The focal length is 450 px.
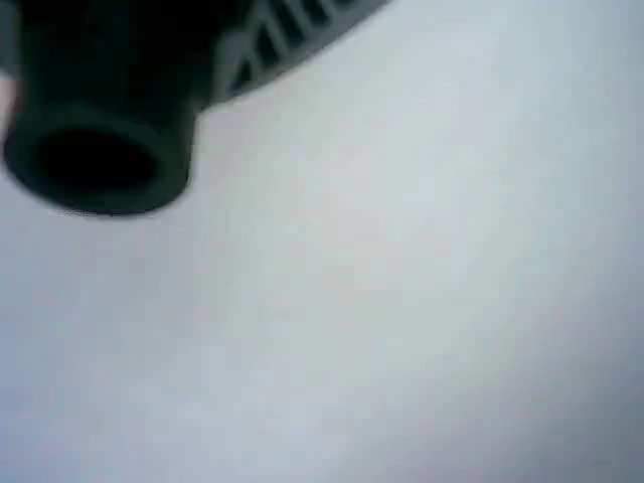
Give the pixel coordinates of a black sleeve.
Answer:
[96, 151]

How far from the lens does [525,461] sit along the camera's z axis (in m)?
0.181
